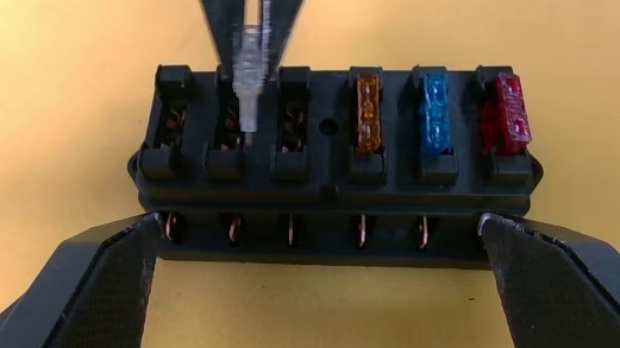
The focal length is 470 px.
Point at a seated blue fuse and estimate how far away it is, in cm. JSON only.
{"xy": [434, 108], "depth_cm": 10.8}
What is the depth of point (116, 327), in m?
0.075
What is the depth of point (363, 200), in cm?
10.9
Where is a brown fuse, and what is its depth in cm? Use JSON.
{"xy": [368, 84], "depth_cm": 11.1}
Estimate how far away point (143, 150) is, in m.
0.103
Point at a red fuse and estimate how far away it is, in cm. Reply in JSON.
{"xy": [506, 127], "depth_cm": 10.3}
